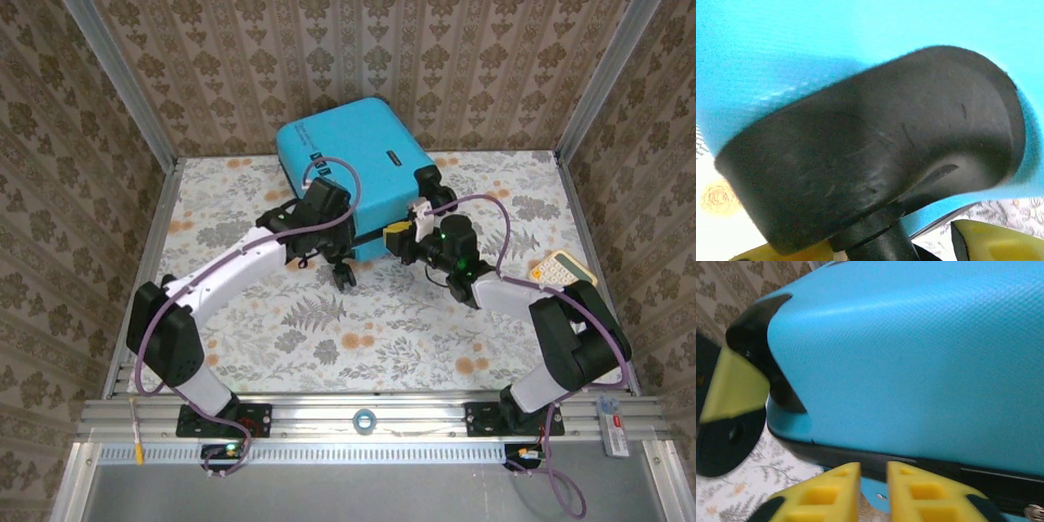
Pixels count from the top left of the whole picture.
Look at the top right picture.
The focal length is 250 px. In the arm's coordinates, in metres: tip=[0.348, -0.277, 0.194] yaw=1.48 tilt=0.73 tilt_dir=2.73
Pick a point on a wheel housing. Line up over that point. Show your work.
Wheel housing: pixel (871, 155)
Where the gripper would land: (903, 228)
Offset right in the image ≈ -0.019 m
Offset up in the image ≈ 0.020 m
Image right, in the arm's axes = (cos(yaw), sin(yaw)) = (cos(1.48), sin(1.48)) = (0.091, 0.996)
Image up, in the arm's axes = (-sin(yaw), cos(yaw)) = (-0.996, 0.091)
Move = offset right × image right + offset up × image up = -0.019 × (0.091, 0.996) + 0.020 × (-0.996, 0.091) = (-0.022, -0.017) m
New position = tip + move = (0.348, -0.277) + (-0.022, -0.017) = (0.326, -0.294) m
Length of the move = √((-0.022)² + (-0.017)²) = 0.028 m
Lined up to begin with (within 0.02 m)? 0.028 ≥ 0.02, so no
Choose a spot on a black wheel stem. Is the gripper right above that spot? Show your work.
Black wheel stem: pixel (880, 254)
Where the gripper would land: (903, 228)
Offset right in the image ≈ -0.015 m
Offset up in the image ≈ -0.002 m
Image right, in the arm's axes = (cos(yaw), sin(yaw)) = (cos(1.48), sin(1.48)) = (0.091, 0.996)
Image up, in the arm's axes = (-sin(yaw), cos(yaw)) = (-0.996, 0.091)
Move = offset right × image right + offset up × image up = -0.015 × (0.091, 0.996) + (-0.002) × (-0.996, 0.091) = (0.001, -0.015) m
New position = tip + move = (0.348, -0.277) + (0.001, -0.015) = (0.349, -0.292) m
Length of the move = √(0.001² + (-0.015)²) = 0.015 m
Lined up (within 0.02 m)? 0.015 < 0.02, so yes
